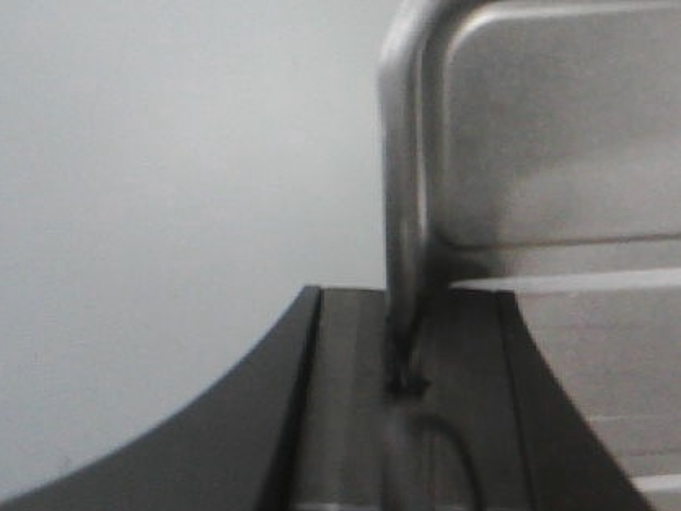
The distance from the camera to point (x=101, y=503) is 7 cm.
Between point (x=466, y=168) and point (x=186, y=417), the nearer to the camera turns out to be point (x=186, y=417).
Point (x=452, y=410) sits 9 cm from the camera.
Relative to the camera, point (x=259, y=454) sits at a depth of 8 cm.
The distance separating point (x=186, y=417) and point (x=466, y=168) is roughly 6 cm.
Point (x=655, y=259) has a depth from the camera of 14 cm.
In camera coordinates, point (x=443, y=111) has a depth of 11 cm.
